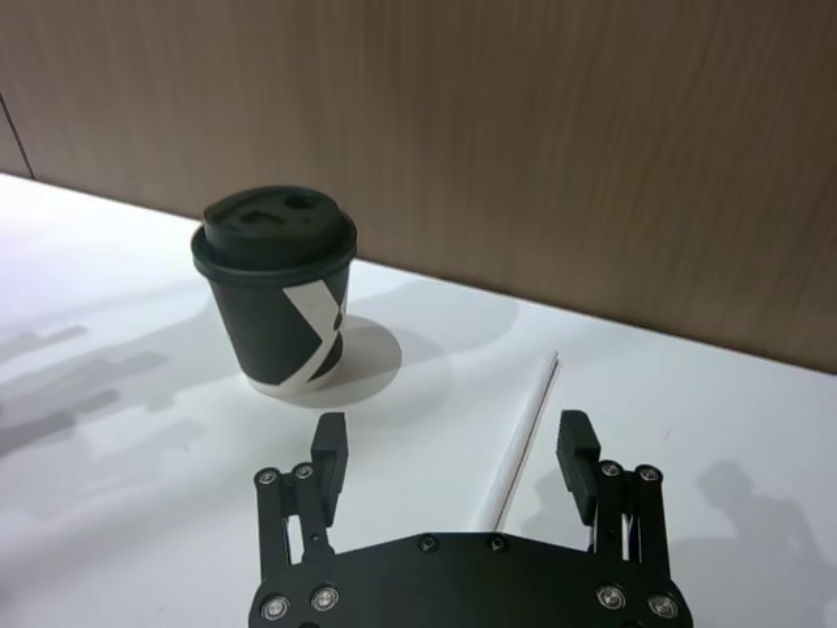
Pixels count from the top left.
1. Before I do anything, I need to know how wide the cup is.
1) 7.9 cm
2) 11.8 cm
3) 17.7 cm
1
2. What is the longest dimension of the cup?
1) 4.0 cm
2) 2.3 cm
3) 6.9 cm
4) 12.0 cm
4
